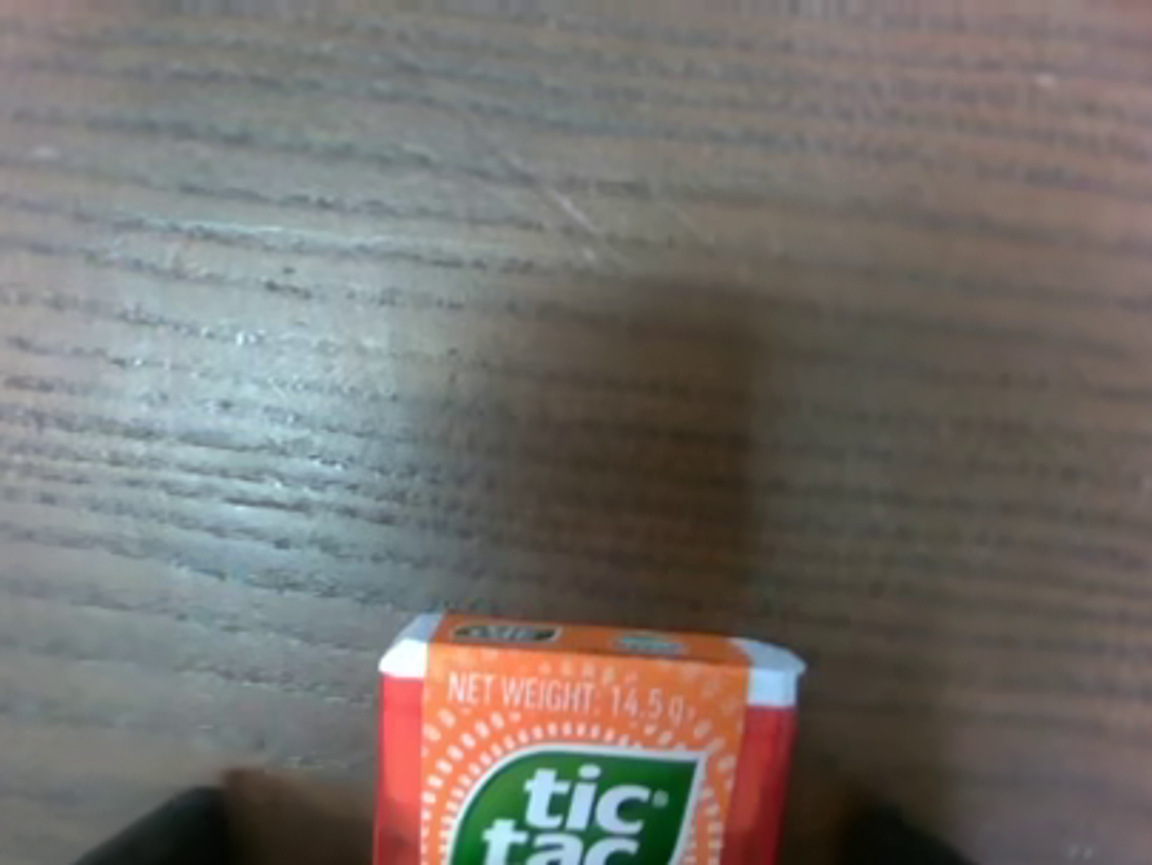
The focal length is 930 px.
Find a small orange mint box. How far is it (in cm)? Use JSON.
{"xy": [584, 741], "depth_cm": 8.3}
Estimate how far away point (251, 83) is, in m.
0.090
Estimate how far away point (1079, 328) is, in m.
0.093
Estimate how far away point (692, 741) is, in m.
0.083
